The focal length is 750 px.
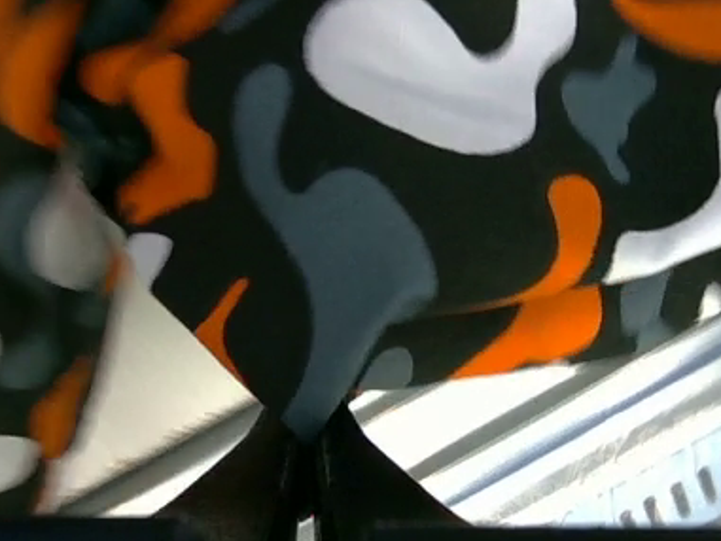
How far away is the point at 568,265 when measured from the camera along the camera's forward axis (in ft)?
0.572

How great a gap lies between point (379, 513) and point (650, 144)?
0.135 m

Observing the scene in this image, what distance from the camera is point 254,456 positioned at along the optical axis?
0.103 metres

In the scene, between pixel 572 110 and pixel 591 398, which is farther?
pixel 591 398

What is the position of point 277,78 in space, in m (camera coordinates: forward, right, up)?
(0.152, -0.017, 0.039)

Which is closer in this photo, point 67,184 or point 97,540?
point 97,540

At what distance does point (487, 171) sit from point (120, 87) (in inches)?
3.13

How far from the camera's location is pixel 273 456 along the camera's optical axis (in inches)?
4.07

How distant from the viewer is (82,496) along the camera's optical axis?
213 mm

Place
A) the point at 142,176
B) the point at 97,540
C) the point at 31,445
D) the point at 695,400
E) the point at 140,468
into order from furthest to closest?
the point at 695,400 > the point at 140,468 > the point at 31,445 > the point at 142,176 > the point at 97,540

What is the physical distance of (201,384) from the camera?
8.35 inches

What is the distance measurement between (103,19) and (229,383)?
104 mm

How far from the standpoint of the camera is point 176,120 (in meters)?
0.151

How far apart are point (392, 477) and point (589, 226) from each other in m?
0.102

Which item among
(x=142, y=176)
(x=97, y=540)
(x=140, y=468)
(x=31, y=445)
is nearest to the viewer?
(x=97, y=540)

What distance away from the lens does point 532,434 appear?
24.5 centimetres

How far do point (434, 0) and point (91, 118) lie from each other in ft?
0.250

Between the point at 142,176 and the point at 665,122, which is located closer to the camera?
the point at 142,176

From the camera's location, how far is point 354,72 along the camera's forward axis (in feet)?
0.507

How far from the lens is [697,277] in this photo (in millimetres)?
206

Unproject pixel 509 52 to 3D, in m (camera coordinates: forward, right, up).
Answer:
(0.164, 0.032, 0.047)

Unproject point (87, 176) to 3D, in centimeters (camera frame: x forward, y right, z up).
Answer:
(16.7, -6.2, 2.1)

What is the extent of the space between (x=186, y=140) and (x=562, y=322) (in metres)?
0.103
